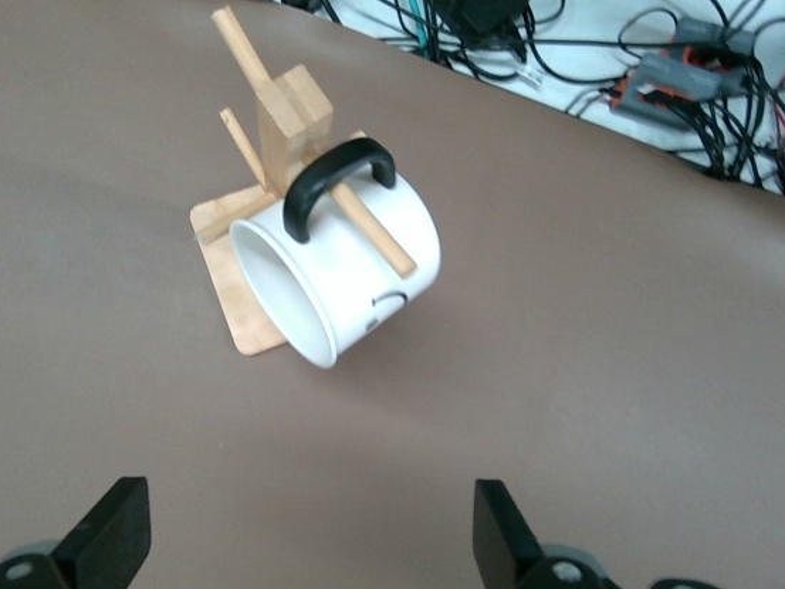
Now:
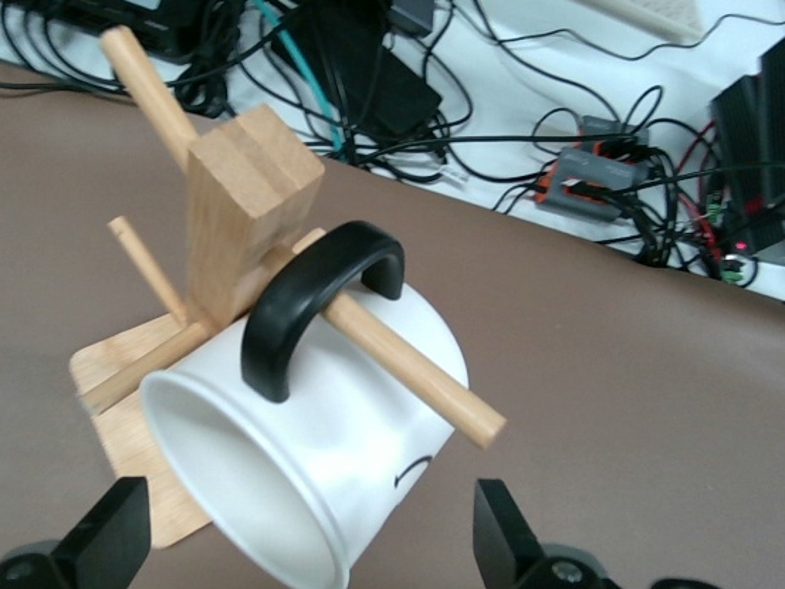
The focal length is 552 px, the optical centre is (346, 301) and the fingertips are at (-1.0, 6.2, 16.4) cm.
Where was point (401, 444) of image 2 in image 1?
[379, 280]
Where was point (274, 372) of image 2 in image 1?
[300, 225]
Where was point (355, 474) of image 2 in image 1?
[344, 293]
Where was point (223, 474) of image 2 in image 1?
[276, 288]
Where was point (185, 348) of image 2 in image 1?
[260, 207]
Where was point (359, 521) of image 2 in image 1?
[345, 321]
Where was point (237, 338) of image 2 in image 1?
[282, 203]
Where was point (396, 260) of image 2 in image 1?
[387, 164]
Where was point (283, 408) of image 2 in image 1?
[305, 247]
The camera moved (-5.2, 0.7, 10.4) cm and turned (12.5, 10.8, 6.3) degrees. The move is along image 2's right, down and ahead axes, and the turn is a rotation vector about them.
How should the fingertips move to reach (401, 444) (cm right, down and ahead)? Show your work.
In image 1: (379, 280)
Lens distortion: small
Without the rotation = (379, 280) rotated by (-12.5, -10.8, -6.3) degrees = (278, 404)
Shift in x = 278 - 401 = -123 px
Pixels from centre = 278 - 346 = -68 px
Depth = (focal length * move right - pixels from centre * move ahead) / shift = (552 * (-5.2) - (-68) * 10.4) / (-123) = (-2870.4 - (-707.2)) / (-123) = -2163.2 / (-123) = 17.6 cm
Right of the camera = (x - centre x) * depth / focal length = (401 - 346) * 17.6 / 552 = 1.8 cm
Down from the camera = (y - centre y) * depth / focal length = (444 - 301) * 17.6 / 552 = 4.6 cm
Offset = (right, down, depth) - fingertips = (1.8, 4.6, 17.6) - (-1.0, 6.2, 16.4) = (2.8, -1.6, 1.2) cm
Between the fingers? maybe
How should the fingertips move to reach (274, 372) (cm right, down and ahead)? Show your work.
In image 1: (300, 225)
Lens distortion: small
Without the rotation = (300, 225) rotated by (-12.5, -10.8, -6.3) degrees = (191, 357)
Shift in x = 191 - 274 = -83 px
Pixels from centre = 191 - 346 = -155 px
Depth = (focal length * move right - pixels from centre * move ahead) / shift = (552 * (-5.2) - (-155) * 10.4) / (-83) = (-2870.4 - (-1612)) / (-83) = -1258.4 / (-83) = 15.2 cm
Right of the camera = (x - centre x) * depth / focal length = (274 - 346) * 15.2 / 552 = -2.0 cm
Down from the camera = (y - centre y) * depth / focal length = (372 - 301) * 15.2 / 552 = 2.0 cm
Offset = (right, down, depth) - fingertips = (-2.0, 2.0, 15.2) - (-1.0, 6.2, 16.4) = (-1.0, -4.2, -1.2) cm
Between the fingers? no
